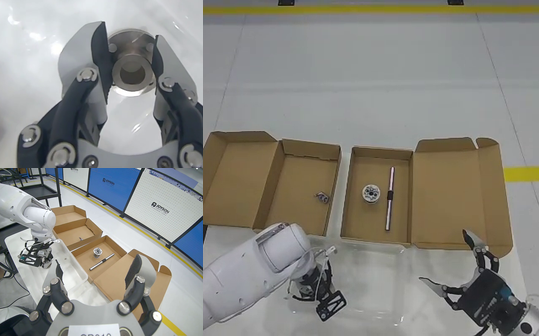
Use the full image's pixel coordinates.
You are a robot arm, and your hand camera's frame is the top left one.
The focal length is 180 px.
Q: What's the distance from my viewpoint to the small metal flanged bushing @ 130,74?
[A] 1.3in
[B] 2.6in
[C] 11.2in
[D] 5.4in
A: D
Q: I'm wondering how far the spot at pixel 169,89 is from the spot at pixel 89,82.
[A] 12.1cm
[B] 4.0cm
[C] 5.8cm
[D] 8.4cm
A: B
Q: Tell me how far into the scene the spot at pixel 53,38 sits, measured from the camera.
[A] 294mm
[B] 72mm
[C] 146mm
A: C
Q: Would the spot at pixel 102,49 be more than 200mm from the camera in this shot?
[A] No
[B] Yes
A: A
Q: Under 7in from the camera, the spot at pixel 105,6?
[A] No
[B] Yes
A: B
